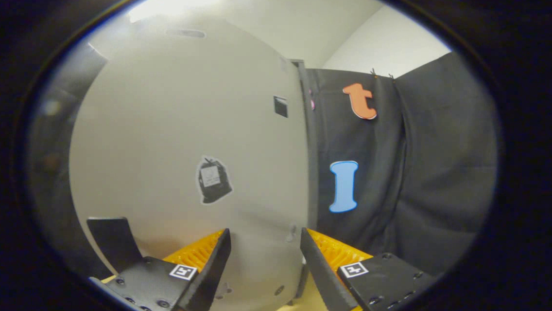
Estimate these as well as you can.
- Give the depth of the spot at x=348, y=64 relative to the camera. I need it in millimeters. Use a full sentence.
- The spot at x=348, y=64 has a depth from the camera of 1154mm.
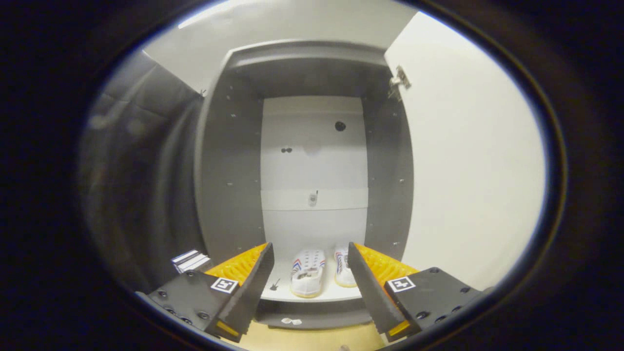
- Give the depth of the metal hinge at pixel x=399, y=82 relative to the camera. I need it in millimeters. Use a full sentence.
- The metal hinge at pixel x=399, y=82 has a depth from the camera of 204mm.
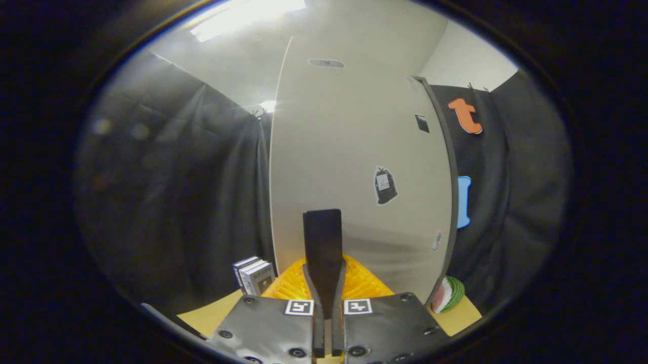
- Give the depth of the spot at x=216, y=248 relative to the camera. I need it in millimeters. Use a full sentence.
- The spot at x=216, y=248 has a depth from the camera of 643mm.
